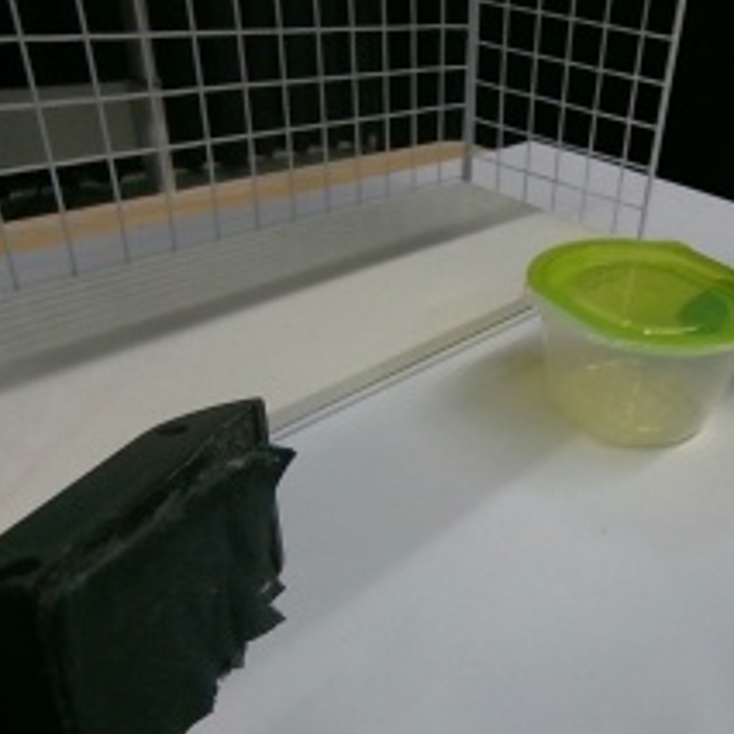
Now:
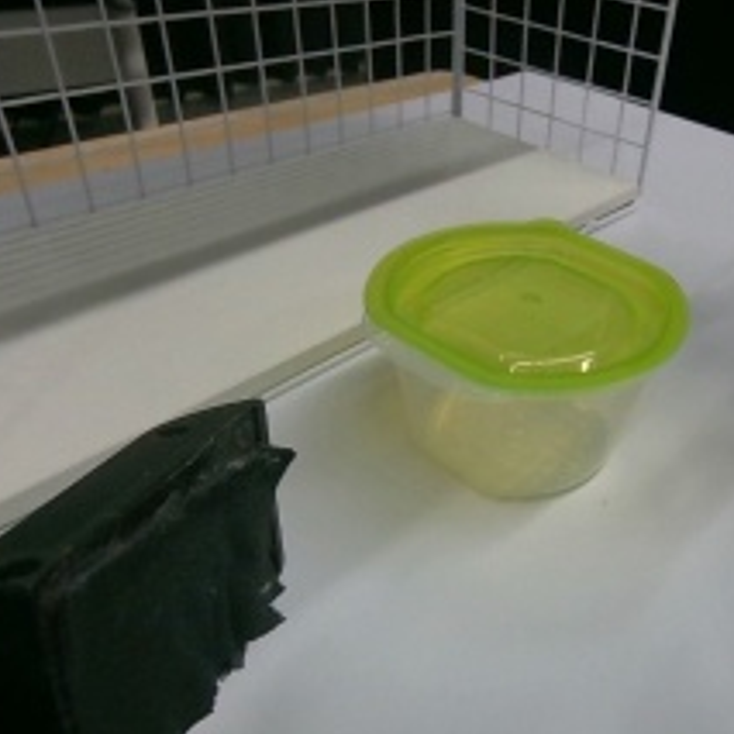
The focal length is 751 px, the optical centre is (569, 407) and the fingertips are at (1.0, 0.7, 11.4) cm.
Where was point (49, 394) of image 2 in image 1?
[90, 423]
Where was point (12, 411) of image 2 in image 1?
[55, 438]
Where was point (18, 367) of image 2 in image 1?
[61, 398]
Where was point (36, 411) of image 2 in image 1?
[77, 438]
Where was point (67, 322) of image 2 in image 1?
[106, 359]
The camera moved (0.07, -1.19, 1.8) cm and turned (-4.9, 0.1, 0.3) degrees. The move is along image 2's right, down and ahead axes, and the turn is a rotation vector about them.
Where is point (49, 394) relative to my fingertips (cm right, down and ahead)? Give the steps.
In image 1: (90, 423)
Lens distortion: small
Corrected for the turn = (90, 423) rotated by (4.9, -0.1, -0.3) degrees = (87, 361)
Shift in x = 87 - 49 = 38 px
Pixels from centre = 87 - 569 = -482 px
Depth = (focal length * move right - pixels from centre * move ahead) / shift = (751 * 0.07 - (-482) * 1.8) / 38 = (52.57 - (-867.6)) / 38 = 920.17 / 38 = 24.2 cm
Right of the camera = (x - centre x) * depth / focal length = (49 - 569) * 24.2 / 751 = -16.8 cm
Down from the camera = (y - centre y) * depth / focal length = (394 - 407) * 24.2 / 751 = -0.4 cm
Offset = (right, down, depth) - fingertips = (-16.8, -0.4, 24.2) - (1.0, 0.7, 11.4) = (-17.8, -1.1, 12.8) cm
Would the fingertips close on that exact spot? no
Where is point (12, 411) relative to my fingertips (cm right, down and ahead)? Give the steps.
In image 1: (55, 438)
Lens distortion: small
Corrected for the turn = (55, 438) rotated by (4.9, -0.1, -0.3) degrees = (53, 376)
Shift in x = 53 - 12 = 41 px
Pixels from centre = 53 - 569 = -516 px
Depth = (focal length * move right - pixels from centre * move ahead) / shift = (751 * 0.07 - (-516) * 1.8) / 41 = (52.57 - (-928.8)) / 41 = 981.37 / 41 = 23.9 cm
Right of the camera ≈ -17.9 cm
Down from the camera ≈ 0.1 cm
Offset = (right, down, depth) - fingertips = (-17.9, 0.1, 23.9) - (1.0, 0.7, 11.4) = (-18.9, -0.6, 12.5) cm
Would the fingertips close on that exact spot? no
